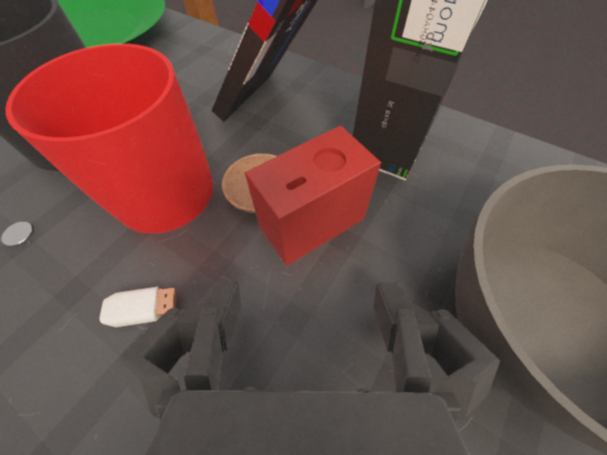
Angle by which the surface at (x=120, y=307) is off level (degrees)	0 deg
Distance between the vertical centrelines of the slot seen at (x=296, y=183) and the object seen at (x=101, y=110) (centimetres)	10cm
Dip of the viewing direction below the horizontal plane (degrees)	59 deg
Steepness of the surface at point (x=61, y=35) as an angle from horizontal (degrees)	90 deg
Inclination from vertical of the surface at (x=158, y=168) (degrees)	1 deg
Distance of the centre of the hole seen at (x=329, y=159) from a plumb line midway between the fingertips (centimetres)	6cm
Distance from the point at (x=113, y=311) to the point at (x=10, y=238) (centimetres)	10cm
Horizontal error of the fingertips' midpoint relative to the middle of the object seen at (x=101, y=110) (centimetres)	13cm
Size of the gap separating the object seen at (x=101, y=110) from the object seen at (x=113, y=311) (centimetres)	4cm
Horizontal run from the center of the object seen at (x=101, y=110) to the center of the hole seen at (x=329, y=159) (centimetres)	12cm
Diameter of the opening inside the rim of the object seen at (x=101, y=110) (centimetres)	7cm
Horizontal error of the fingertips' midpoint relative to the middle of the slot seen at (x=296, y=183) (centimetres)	5cm
